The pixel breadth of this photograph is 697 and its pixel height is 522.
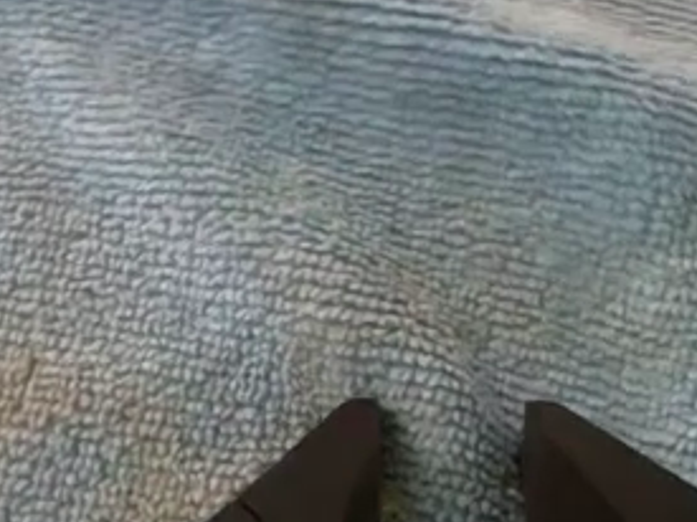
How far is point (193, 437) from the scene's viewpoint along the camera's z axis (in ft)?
0.368

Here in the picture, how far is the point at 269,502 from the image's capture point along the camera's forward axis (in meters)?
0.073

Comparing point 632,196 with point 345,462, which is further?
point 632,196

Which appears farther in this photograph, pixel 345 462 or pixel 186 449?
pixel 186 449

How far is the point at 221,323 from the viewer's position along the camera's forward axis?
11.8 cm

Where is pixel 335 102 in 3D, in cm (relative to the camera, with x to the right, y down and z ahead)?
(-0.2, -2.4, 12.8)

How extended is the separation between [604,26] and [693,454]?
0.068 m

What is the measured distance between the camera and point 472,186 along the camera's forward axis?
0.126 meters

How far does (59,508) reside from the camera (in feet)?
0.362

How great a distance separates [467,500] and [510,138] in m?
0.055

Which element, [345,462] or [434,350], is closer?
[345,462]

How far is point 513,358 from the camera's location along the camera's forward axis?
119 millimetres

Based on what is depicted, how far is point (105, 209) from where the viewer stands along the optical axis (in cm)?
12.3

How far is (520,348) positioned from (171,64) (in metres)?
0.069

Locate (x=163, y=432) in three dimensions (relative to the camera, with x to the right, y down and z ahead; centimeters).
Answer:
(-2.5, 2.3, 11.3)

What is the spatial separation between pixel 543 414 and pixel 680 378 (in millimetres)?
32

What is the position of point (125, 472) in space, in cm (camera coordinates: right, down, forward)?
(-3.0, 2.9, 11.1)

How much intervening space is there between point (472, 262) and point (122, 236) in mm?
52

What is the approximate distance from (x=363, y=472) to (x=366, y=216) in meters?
0.052

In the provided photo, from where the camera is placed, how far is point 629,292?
0.400ft

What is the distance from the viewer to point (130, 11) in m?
0.129
